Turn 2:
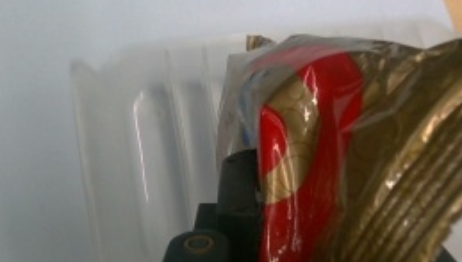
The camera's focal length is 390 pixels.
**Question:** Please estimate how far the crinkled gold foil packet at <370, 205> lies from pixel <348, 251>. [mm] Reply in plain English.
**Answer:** It's about 8 millimetres.

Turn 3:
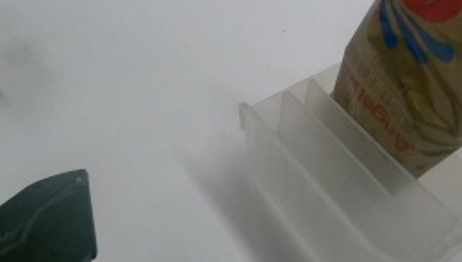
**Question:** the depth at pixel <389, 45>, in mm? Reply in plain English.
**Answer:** 187 millimetres, roughly.

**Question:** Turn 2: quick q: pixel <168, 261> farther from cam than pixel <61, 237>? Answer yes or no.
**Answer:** no

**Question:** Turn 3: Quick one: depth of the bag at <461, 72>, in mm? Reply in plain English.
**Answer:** Approximately 156 millimetres.

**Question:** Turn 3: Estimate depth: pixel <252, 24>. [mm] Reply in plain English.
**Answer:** Close to 401 millimetres.

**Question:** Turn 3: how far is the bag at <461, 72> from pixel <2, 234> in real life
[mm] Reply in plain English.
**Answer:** roughly 166 millimetres

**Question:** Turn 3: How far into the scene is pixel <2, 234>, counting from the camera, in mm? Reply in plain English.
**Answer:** Pixel <2, 234> sits about 62 millimetres away.

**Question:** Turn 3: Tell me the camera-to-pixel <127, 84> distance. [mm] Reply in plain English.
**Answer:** Its depth is about 354 millimetres.

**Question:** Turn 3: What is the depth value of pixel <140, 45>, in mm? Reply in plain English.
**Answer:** About 384 millimetres.

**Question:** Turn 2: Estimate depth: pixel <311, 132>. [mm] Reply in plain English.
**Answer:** The depth is 76 millimetres.

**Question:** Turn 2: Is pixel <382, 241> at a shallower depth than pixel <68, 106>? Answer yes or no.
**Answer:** yes

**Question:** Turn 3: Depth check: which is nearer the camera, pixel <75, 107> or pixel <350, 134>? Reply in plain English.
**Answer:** Should be pixel <350, 134>.

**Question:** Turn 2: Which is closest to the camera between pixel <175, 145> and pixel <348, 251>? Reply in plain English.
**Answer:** Going with pixel <348, 251>.

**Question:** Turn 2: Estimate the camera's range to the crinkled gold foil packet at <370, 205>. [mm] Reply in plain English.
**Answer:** The depth is 59 millimetres.

